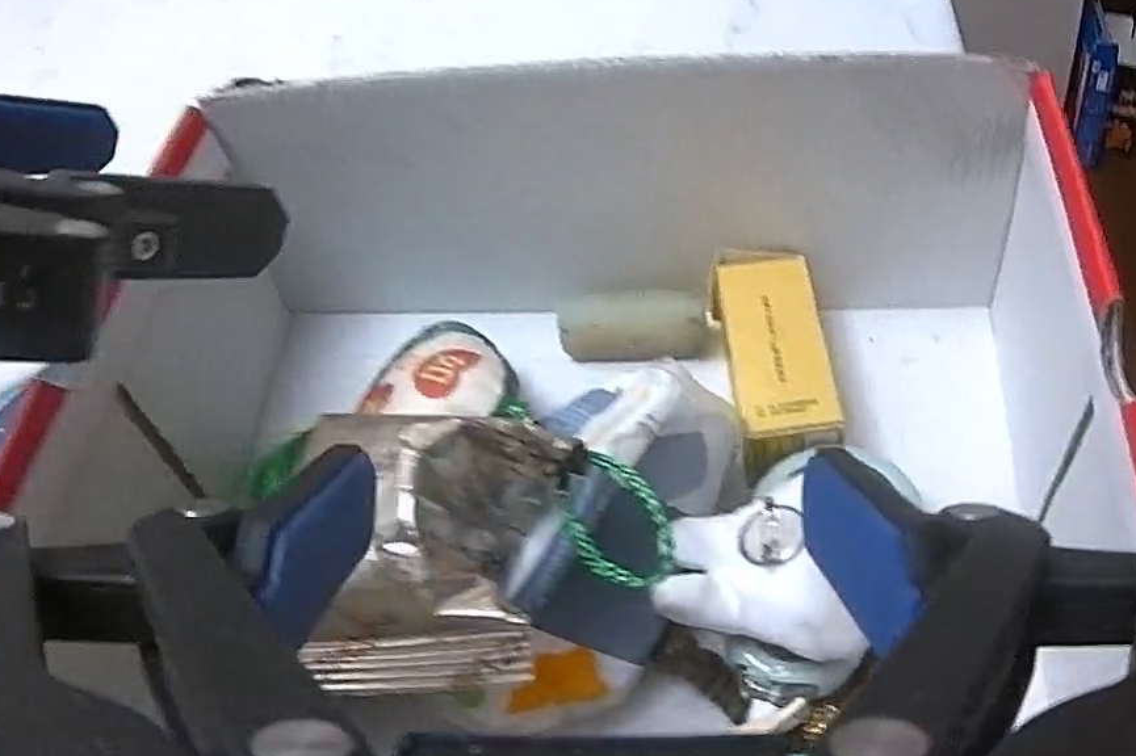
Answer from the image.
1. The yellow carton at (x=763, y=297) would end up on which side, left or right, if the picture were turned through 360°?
Right.
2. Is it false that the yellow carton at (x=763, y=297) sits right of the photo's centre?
No.
